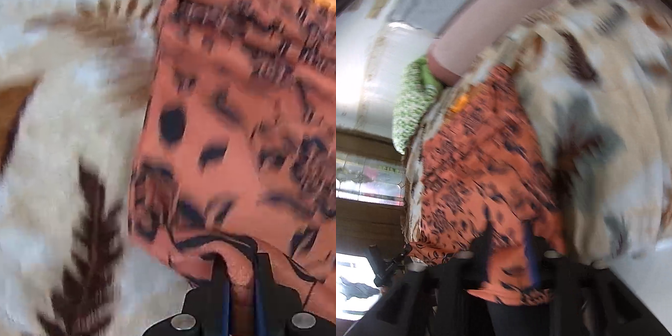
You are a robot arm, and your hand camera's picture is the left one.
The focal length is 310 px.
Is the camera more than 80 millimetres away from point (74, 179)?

Yes

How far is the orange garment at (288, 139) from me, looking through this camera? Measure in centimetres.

22.3 centimetres

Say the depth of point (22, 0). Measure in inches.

9.7 inches

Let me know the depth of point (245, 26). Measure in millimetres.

278 millimetres

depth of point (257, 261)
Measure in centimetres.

10.6 centimetres

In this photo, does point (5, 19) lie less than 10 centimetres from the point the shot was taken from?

No

